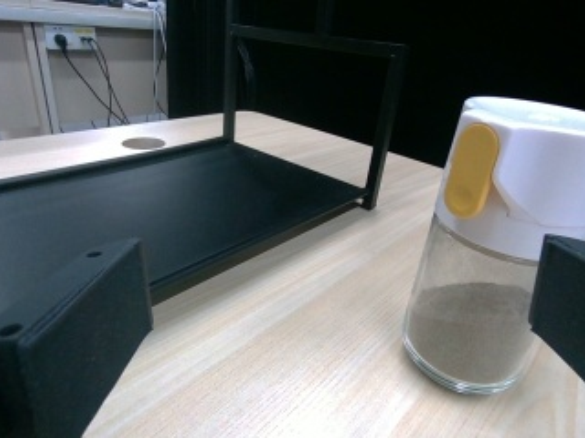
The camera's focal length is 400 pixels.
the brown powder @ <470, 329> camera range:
14.2 cm
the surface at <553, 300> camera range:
8.4 cm
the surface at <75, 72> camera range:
150.1 cm
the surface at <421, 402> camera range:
15.4 cm
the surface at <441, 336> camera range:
15.0 cm
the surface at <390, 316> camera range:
20.1 cm
